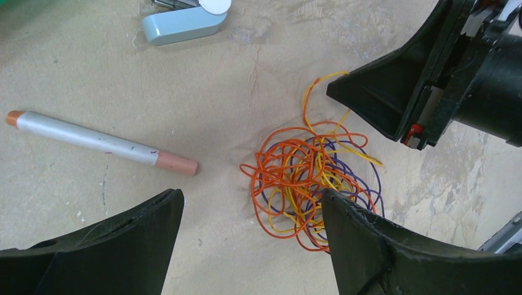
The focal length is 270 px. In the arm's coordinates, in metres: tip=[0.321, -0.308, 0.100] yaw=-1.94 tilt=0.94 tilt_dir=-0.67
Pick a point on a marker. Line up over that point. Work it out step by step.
Marker: at (101, 141)
Going straight down, the gripper lands at: (216, 183)
Error right in the image ≈ -0.086 m
Error up in the image ≈ 0.032 m
Image right, in the arm's axes = (cos(yaw), sin(yaw)) = (cos(-1.94), sin(-1.94)) = (-0.361, -0.933)
Image up, in the arm's axes = (-sin(yaw), cos(yaw)) = (0.933, -0.361)
Move = error right × image right + error up × image up = -0.086 × (-0.361, -0.933) + 0.032 × (0.933, -0.361) = (0.061, 0.069) m
Target = tip + move = (0.321, -0.308) + (0.061, 0.069) = (0.382, -0.239) m
Length of the move = √(0.061² + 0.069²) = 0.092 m
Lined up before the move (within 0.02 m)? 0.092 ≥ 0.02, so no
